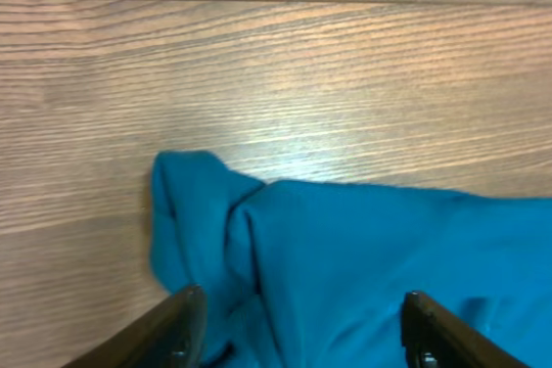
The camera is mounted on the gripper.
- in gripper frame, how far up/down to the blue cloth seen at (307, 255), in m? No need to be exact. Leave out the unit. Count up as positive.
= -0.09
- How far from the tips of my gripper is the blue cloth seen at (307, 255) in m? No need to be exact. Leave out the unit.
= 0.16
